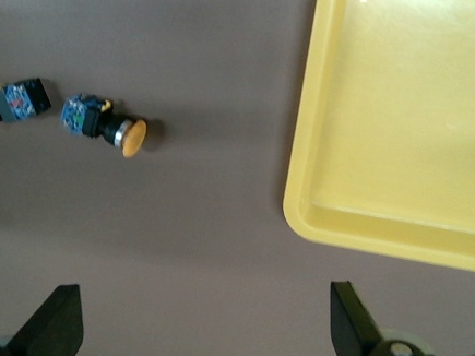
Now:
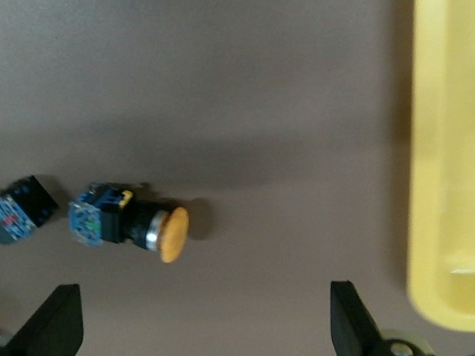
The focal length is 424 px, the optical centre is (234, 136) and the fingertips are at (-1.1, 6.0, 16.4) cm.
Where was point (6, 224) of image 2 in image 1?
[12, 105]
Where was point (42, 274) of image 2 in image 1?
[22, 157]
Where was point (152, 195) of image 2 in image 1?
[125, 111]
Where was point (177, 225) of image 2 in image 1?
[138, 130]
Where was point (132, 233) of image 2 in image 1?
[106, 130]
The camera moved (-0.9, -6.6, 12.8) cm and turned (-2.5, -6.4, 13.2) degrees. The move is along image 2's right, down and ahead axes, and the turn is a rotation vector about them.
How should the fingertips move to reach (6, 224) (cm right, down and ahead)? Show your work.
In image 1: (12, 105)
Lens distortion: small
Without the rotation = (12, 105) rotated by (2.5, 6.4, -13.2) degrees = (65, 132)
Parallax in y = 132 − 224 = -92 px
Pixels from centre = 132 − 136 = -4 px
Depth = (focal length × move down − pixels from centre × move ahead) ÷ parallax = (424 × (-6.6) − (-4) × 12.8) ÷ (-92) = (-2798.4 − (-51.2)) ÷ (-92) = -2747.2 ÷ (-92) = 29.9 cm
Right of the camera ≈ -16.2 cm
Down from the camera ≈ 6.3 cm
Offset = (right, down, depth) − fingertips = (-16.2, 6.3, 29.9) − (-1.1, 6.0, 16.4) = (-15.1, 0.3, 13.5) cm
Would the fingertips close on that exact spot? no
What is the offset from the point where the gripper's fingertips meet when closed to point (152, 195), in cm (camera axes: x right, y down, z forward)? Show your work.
In image 1: (125, 111)
Lens distortion: small
Without the rotation = (125, 111) rotated by (2.5, 6.4, -13.2) degrees = (169, 113)
Parallax in y = 113 − 195 = -82 px
Pixels from centre = 113 − 136 = -23 px
Depth = (focal length × move down − pixels from centre × move ahead) ÷ parallax = (424 × (-6.6) − (-23) × 12.8) ÷ (-82) = (-2798.4 − (-294.4)) ÷ (-82) = -2504 ÷ (-82) = 30.5 cm
Right of the camera = (x − centre x) × depth ÷ focal length = (152 − 234) × 30.5 ÷ 424 = -5.9 cm
Down from the camera = (y − centre y) × depth ÷ focal length = (195 − 136) × 30.5 ÷ 424 = 4.2 cm
Offset = (right, down, depth) − fingertips = (-5.9, 4.2, 30.5) − (-1.1, 6.0, 16.4) = (-4.8, -1.8, 14.1) cm
Would the fingertips close on that exact spot? no
